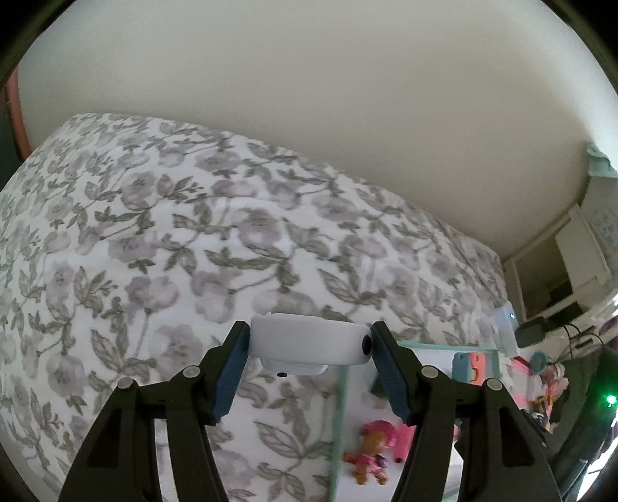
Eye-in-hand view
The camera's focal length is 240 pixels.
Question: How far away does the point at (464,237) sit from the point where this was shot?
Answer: 17.3 inches

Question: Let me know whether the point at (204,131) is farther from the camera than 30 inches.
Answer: nope

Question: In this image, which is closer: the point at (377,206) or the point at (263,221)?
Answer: the point at (263,221)

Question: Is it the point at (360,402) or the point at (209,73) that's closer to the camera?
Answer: the point at (360,402)

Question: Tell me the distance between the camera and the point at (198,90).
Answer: 13.0 inches

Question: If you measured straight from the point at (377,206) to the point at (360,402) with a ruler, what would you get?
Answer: 12.1 inches

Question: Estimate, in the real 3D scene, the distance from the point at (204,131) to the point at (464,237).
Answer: 22.8 inches

